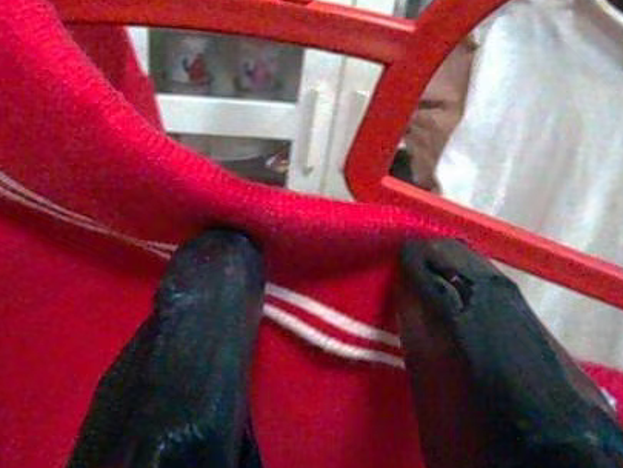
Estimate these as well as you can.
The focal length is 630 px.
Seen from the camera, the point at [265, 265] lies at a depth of 96mm.
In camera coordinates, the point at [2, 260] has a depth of 111mm.
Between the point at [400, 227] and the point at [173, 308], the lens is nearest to the point at [173, 308].
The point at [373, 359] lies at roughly 104mm from the camera.
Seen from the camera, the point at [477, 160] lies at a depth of 535mm.
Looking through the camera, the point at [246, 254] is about 86mm away.
